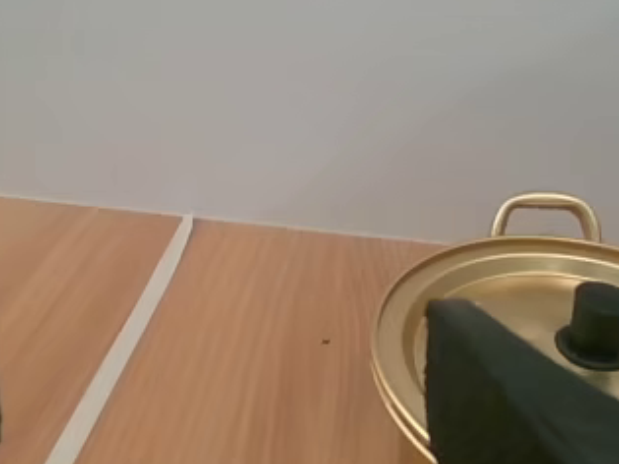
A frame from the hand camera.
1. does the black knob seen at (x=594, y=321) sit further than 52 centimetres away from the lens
nope
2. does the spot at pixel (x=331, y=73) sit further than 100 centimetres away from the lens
nope
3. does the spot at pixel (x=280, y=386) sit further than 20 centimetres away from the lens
yep
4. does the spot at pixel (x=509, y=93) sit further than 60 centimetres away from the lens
nope
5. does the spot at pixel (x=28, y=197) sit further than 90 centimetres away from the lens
nope
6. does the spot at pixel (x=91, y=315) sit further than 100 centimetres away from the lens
nope
